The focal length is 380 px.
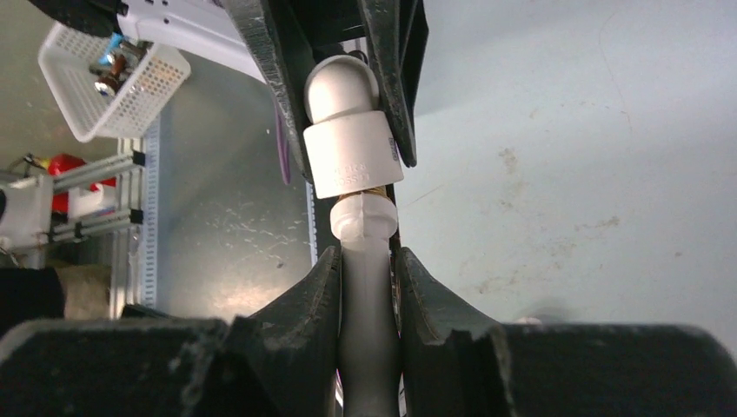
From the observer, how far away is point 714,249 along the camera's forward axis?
1.330ft

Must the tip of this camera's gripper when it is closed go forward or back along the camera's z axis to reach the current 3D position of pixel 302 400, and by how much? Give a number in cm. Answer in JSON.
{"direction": "back", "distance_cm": 8.1}

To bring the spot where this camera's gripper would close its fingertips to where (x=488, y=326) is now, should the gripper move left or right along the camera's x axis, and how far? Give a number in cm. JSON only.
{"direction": "right", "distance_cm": 2.3}

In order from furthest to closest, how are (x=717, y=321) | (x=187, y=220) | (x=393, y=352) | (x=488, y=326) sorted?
1. (x=187, y=220)
2. (x=717, y=321)
3. (x=393, y=352)
4. (x=488, y=326)

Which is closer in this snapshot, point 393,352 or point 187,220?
point 393,352

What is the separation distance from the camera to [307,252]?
23.10 inches

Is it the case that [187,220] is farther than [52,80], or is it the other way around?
[52,80]

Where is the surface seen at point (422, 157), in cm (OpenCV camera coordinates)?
(7.5, -7.5, 54.8)

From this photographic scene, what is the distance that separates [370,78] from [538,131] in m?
0.411

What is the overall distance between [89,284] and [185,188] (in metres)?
0.347

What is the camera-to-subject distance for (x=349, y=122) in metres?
0.140

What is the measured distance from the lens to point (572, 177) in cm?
47.0

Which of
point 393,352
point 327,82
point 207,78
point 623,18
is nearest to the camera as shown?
point 393,352

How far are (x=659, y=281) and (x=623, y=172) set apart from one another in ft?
0.434

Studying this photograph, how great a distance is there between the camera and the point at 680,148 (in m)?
0.433

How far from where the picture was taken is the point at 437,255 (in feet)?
1.694

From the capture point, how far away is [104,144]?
83.6 cm

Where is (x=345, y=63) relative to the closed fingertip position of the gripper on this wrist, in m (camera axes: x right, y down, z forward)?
(-0.010, -0.076, 0.001)

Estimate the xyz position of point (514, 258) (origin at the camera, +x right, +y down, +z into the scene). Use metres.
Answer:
(0.184, 0.063, 0.479)

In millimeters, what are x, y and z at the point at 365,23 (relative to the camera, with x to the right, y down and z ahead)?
(-2, -68, 137)

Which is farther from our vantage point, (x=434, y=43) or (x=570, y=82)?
(x=434, y=43)

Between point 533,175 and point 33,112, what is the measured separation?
2.230 meters

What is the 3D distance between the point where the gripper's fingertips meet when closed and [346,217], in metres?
0.020

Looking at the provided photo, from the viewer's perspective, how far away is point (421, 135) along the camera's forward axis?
1.822 ft

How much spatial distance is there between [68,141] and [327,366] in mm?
2143

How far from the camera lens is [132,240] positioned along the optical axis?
0.738 metres

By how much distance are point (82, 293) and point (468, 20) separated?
37.05 inches
